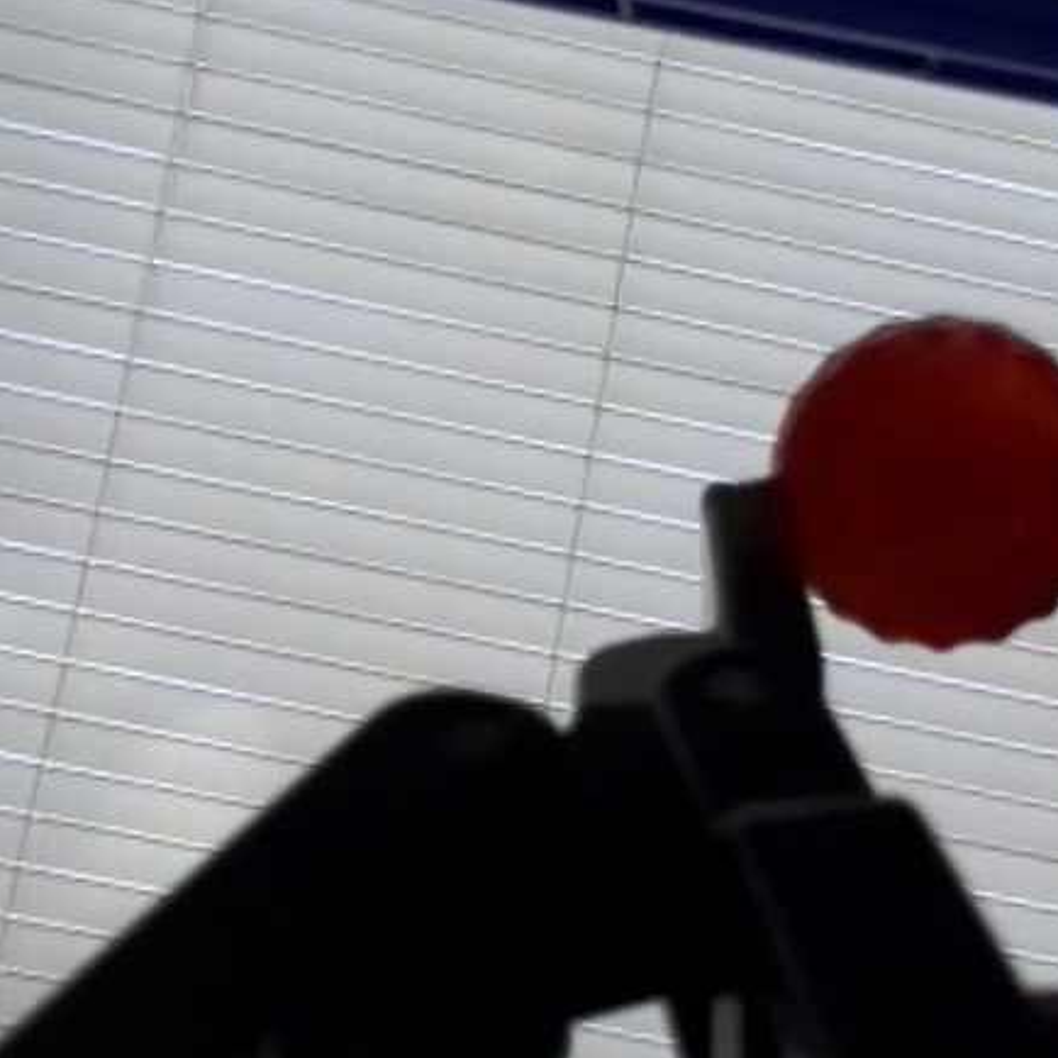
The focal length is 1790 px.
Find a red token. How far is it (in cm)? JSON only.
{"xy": [942, 442], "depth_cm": 16.1}
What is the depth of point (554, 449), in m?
0.746
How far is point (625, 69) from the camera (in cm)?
75.0
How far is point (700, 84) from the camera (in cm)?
75.1
